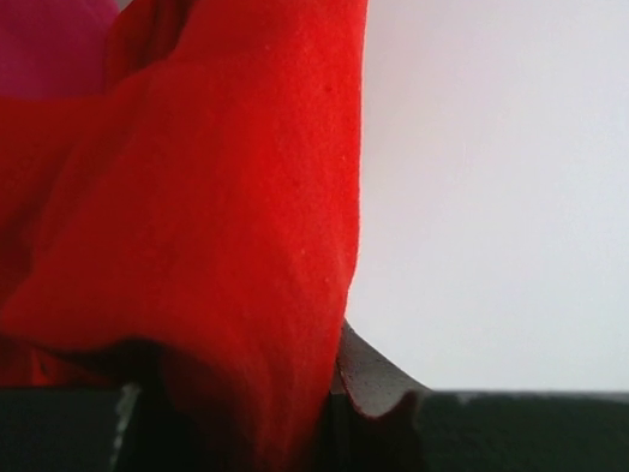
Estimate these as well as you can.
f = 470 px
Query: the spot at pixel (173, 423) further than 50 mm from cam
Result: nope
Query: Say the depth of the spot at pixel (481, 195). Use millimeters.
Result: 315
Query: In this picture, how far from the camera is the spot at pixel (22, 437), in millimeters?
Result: 29
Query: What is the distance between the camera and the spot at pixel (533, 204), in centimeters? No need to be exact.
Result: 32
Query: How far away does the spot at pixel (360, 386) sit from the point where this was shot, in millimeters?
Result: 76
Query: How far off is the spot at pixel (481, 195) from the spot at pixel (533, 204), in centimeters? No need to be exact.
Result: 4
